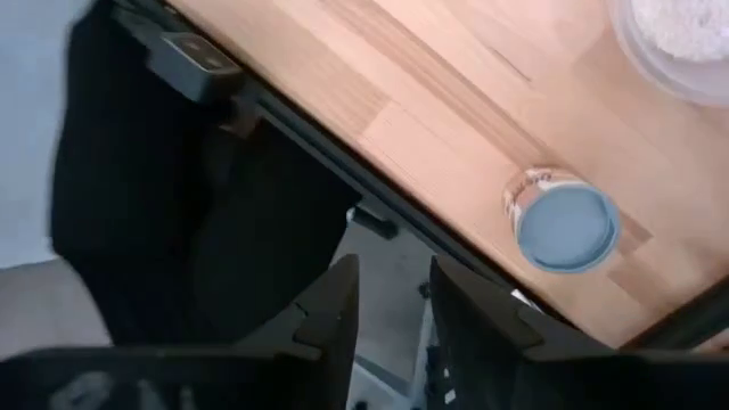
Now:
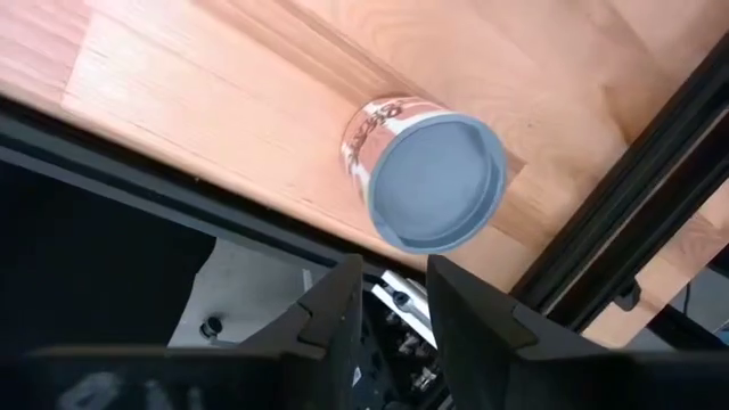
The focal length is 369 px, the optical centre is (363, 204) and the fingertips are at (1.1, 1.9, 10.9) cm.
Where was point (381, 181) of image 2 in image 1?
[528, 216]
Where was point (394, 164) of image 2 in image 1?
[539, 208]
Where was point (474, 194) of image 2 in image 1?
[593, 242]
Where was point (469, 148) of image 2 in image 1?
[595, 210]
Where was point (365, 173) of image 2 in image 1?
[518, 210]
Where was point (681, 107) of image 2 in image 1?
out of view
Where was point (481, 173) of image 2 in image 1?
[601, 229]
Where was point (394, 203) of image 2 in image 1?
[534, 232]
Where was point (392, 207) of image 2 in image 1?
[532, 234]
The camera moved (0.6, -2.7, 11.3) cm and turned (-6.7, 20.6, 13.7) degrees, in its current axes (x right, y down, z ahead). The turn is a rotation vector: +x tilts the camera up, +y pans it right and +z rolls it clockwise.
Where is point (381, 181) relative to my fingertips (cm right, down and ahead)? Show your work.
Same point in image 1: (528, 216)
Lens distortion: small
Without the rotation = (528, 216) rotated by (6.7, -20.6, -13.7) degrees = (381, 152)
Shift in y = 152 - 181 = -29 px
Pixels from centre = 152 - 204 = -52 px
Depth = (focal length * move down - pixels from centre * move ahead) / shift = (369 * (-2.7) - (-52) * 11.3) / (-29) = (-996.3 - (-587.6)) / (-29) = -408.7 / (-29) = 14.1 cm
Right of the camera = (x - centre x) * depth / focal length = (381 - 363) * 14.1 / 369 = 0.7 cm
Down from the camera = (y - centre y) * depth / focal length = (181 - 204) * 14.1 / 369 = -0.9 cm
Offset = (right, down, depth) - fingertips = (0.7, -0.9, 14.1) - (1.1, 1.9, 10.9) = (-0.4, -2.8, 3.2) cm
Would the fingertips close on that exact spot? no
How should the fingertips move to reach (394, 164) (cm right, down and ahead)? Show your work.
Same point in image 1: (539, 208)
Lens distortion: small, but the shift is too small to rely on once the turn is undone
Estimated depth ~ 14.6 cm
Right of the camera = (x - centre x) * depth / focal length = (394 - 363) * 14.6 / 369 = 1.2 cm
Down from the camera = (y - centre y) * depth / focal length = (164 - 204) * 14.6 / 369 = -1.6 cm
Offset = (right, down, depth) - fingertips = (1.2, -1.6, 14.6) - (1.1, 1.9, 10.9) = (0.1, -3.5, 3.7) cm
Would the fingertips close on that exact spot? no
